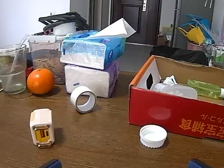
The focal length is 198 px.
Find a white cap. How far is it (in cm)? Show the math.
Location: (153, 136)
Endpoints: (139, 136), (166, 136)
Span in pixels = 166 - 139 = 27 px
True span ~ 4.1 cm
Distance from the camera = focal length * true span / span in pixels = 198 * 4.1 / 27 = 30.1 cm
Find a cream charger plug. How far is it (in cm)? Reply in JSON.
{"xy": [41, 131], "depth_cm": 26.5}
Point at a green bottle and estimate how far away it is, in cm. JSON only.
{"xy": [205, 88], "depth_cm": 45.5}
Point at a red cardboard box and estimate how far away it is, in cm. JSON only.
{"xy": [206, 121], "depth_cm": 29.5}
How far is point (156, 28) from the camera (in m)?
4.294
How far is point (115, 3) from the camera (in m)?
4.125
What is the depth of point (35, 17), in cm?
239.1
